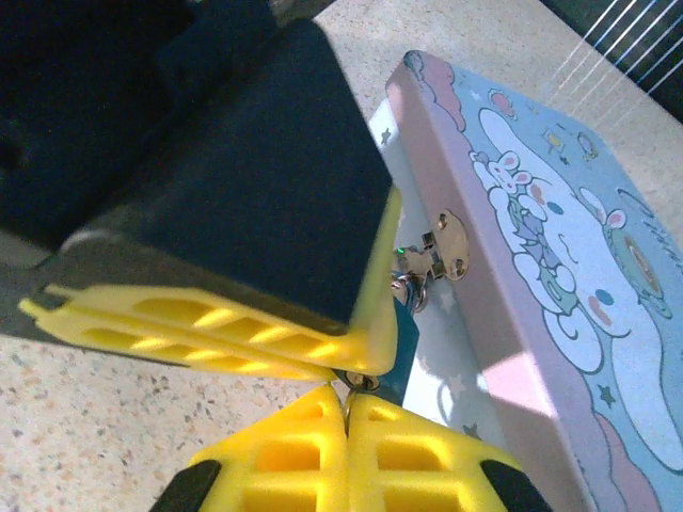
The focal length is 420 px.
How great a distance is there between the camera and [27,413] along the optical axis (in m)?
0.135

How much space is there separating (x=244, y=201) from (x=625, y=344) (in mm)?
125

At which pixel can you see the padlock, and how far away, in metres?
[402, 356], 0.101 metres

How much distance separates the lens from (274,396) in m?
0.164

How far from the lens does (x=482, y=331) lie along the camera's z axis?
0.113 m

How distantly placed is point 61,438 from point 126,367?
29 mm

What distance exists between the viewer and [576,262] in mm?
135

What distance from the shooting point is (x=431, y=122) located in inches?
5.56

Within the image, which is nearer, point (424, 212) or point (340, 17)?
point (424, 212)

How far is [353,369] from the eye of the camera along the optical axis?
0.082m

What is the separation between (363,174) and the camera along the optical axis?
71 millimetres

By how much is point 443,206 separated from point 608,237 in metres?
0.074

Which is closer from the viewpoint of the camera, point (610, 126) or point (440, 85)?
point (440, 85)

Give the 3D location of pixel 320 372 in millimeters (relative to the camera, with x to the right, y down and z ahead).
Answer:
(-5, 24, 90)

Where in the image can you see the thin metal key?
(348, 405)

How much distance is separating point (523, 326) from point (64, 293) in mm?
97

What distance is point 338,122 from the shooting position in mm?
68

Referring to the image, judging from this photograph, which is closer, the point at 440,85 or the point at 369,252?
the point at 369,252

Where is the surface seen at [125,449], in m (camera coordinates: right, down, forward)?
(-0.073, 0.064, 0.139)
